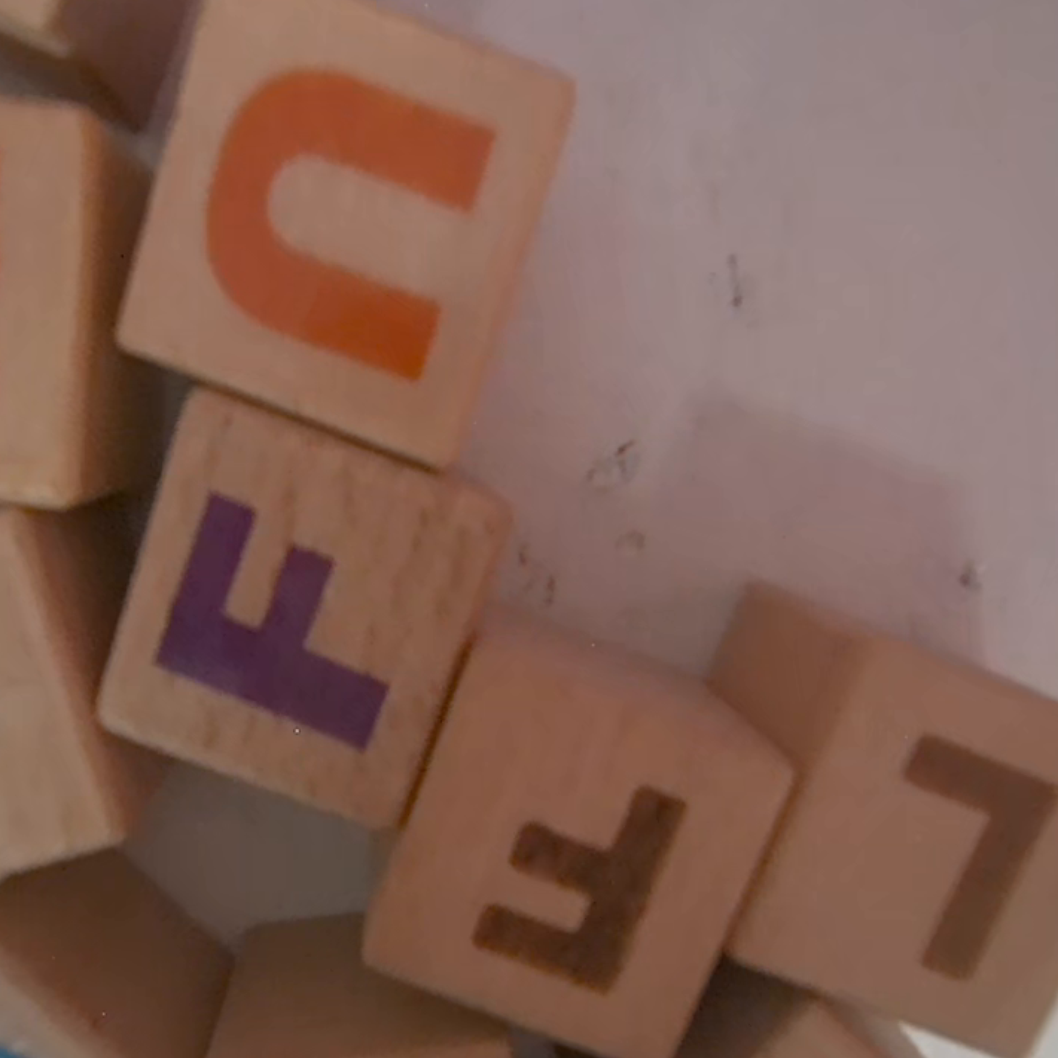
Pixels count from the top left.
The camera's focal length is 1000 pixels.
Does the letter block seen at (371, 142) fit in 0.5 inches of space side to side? no
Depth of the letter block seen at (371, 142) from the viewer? about 3.1 inches
